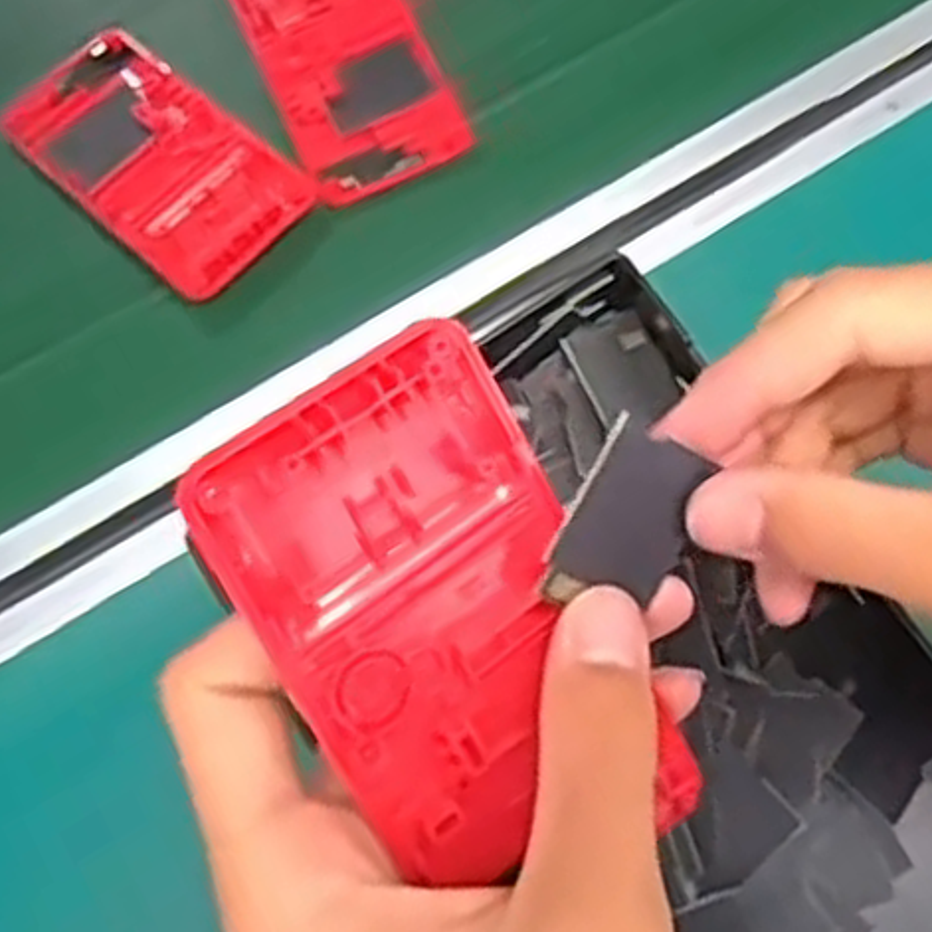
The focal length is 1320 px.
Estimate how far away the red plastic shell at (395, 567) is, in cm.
25.3
